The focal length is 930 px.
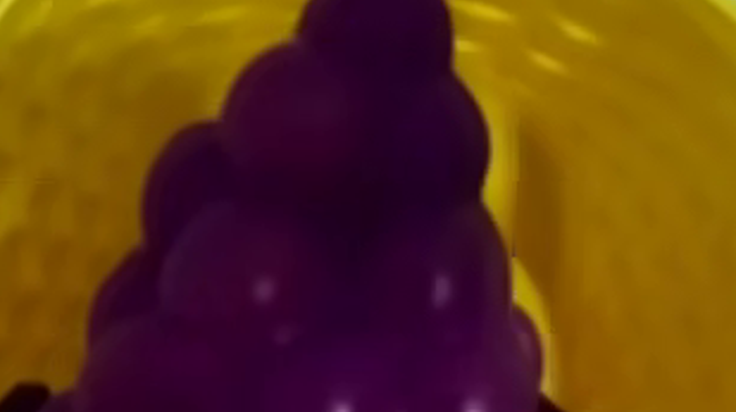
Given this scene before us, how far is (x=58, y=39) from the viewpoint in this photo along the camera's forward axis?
21.9cm

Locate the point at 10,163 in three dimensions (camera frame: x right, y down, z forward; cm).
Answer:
(-8.9, -1.1, 21.9)

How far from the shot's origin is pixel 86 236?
24.1 cm

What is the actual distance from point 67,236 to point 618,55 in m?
0.152

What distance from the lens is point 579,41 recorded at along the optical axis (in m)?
0.230

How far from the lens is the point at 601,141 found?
0.792 ft

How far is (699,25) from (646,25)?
0.048 feet

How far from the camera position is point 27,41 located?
0.698 ft

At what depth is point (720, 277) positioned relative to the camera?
0.677 feet

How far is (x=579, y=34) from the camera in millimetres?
229

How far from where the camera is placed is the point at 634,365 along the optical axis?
233 millimetres

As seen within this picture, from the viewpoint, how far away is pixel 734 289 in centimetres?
20.2

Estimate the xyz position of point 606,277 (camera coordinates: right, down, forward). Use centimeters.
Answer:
(6.5, 2.0, 24.6)

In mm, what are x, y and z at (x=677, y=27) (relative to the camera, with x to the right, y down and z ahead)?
(74, -41, 208)
